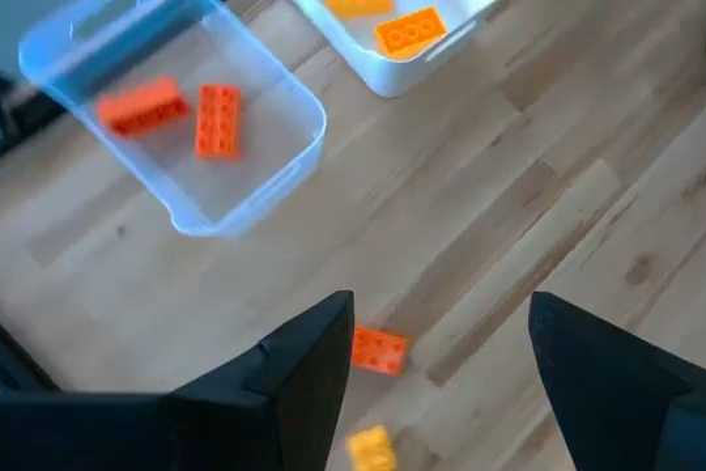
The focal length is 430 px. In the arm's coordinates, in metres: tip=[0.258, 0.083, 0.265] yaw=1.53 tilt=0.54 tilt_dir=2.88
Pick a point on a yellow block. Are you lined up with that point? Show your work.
Yellow block: at (369, 449)
Going straight down, the gripper lands at: (385, 314)
Error right in the picture: about -0.012 m
Error up in the picture: about -0.111 m
Picture right, in the arm's axes = (cos(yaw), sin(yaw)) = (cos(1.53), sin(1.53)) = (0.041, 0.999)
Picture up, in the arm's axes = (-sin(yaw), cos(yaw)) = (-0.999, 0.041)
Move = error right * picture right + error up * picture up = -0.012 * (0.041, 0.999) + (-0.111) * (-0.999, 0.041) = (0.110, -0.017) m
New position = tip + move = (0.258, 0.083) + (0.110, -0.017) = (0.368, 0.066) m
Distance to move = sqrt(0.110^2 + (-0.017)^2) = 0.111 m
Lined up (within 0.02 m)? 0.111 >= 0.02, so no
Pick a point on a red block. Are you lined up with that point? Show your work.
Red block: at (379, 349)
Going straight down, the gripper lands at: (385, 314)
Error right in the picture: about -0.005 m
Error up in the picture: about -0.029 m
Picture right, in the arm's axes = (cos(yaw), sin(yaw)) = (cos(1.53), sin(1.53)) = (0.041, 0.999)
Picture up, in the arm's axes = (-sin(yaw), cos(yaw)) = (-0.999, 0.041)
Move = error right * picture right + error up * picture up = -0.005 * (0.041, 0.999) + (-0.029) * (-0.999, 0.041) = (0.029, -0.006) m
New position = tip + move = (0.258, 0.083) + (0.029, -0.006) = (0.287, 0.077) m
Distance to move = sqrt(0.029^2 + (-0.006)^2) = 0.030 m
Lined up (within 0.02 m)? 0.030 >= 0.02, so no
